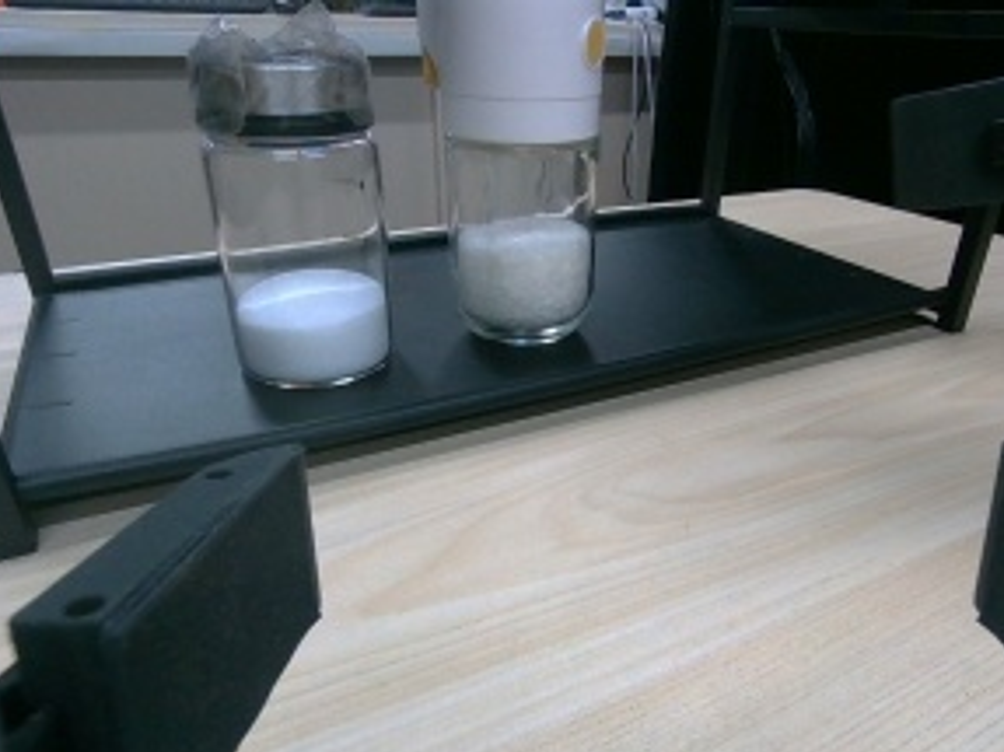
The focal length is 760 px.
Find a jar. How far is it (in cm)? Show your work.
Position in the image: (292, 166)
Endpoints: (278, 58), (320, 385)
Size in pixels = sqrt((320 - 278)^2 + (385 - 58)^2) = 330 px
True size ≈ 10.6 cm
Distance = focal length * true size / size in pixels = 760 * 10.6 / 330 = 24.4 cm
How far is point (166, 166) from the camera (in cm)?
141.1
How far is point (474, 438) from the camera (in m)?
0.267
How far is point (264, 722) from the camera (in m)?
0.158
